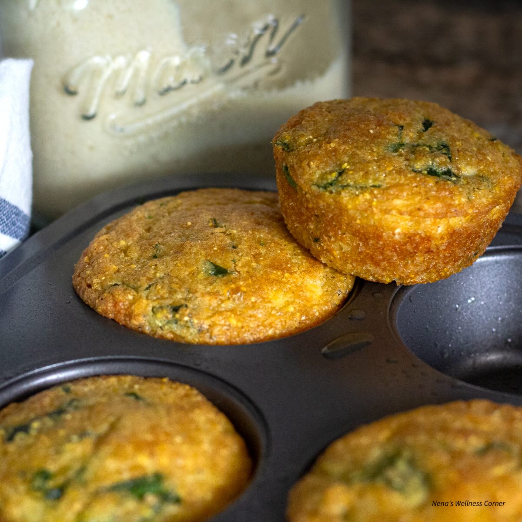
Do you think the water droplet on pan at 347,345 or the green spinach piece at 395,473 is closer to the camera?
The green spinach piece.
Range to the muffin at 208,269, in centimetres? Round it.
Approximately 25 cm.
Is it the muffin at 208,269 or the water droplet on pan at 347,345 that's larger?
The muffin.
